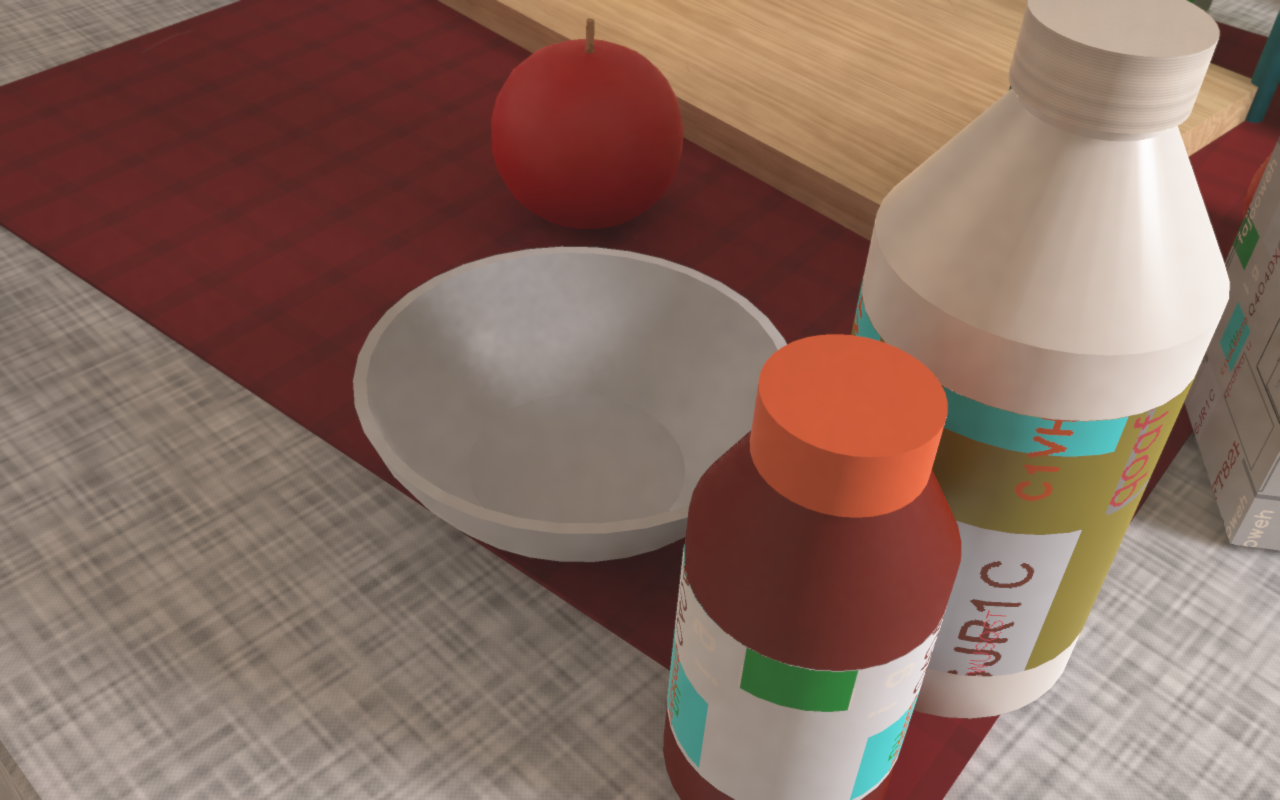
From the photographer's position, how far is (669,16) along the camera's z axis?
1.659 feet

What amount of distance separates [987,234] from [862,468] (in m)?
0.05

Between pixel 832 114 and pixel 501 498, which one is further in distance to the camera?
pixel 832 114

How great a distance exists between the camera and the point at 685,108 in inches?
17.82

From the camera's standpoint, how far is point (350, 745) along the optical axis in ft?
0.85

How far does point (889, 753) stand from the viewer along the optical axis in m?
0.23

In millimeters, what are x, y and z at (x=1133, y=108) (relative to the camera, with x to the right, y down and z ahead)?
(77, -46, 194)

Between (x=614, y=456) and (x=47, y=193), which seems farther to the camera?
(x=47, y=193)

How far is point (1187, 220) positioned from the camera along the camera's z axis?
20.8 cm

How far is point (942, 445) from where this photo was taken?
0.743ft

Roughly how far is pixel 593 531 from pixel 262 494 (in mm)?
101

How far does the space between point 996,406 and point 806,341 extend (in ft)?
0.12

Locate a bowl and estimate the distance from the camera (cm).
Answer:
(562, 396), 33.9 cm

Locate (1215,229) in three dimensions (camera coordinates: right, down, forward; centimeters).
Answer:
(19.9, -5.9, 43.0)

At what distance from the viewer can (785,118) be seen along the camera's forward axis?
0.45m

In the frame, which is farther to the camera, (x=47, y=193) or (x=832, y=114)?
(x=832, y=114)

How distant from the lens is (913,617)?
0.20m

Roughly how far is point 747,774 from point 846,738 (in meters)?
0.02
